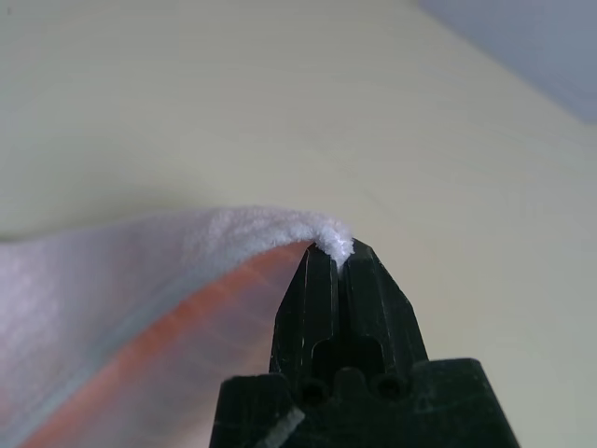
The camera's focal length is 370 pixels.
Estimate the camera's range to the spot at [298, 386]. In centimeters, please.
7.1
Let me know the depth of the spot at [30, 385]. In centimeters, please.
20.4
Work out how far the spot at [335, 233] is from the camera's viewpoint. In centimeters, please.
11.8
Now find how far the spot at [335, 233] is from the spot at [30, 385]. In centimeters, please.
20.3
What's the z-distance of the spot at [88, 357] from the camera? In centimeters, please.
20.6
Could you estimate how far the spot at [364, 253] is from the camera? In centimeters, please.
11.3
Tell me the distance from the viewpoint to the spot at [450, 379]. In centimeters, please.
6.7
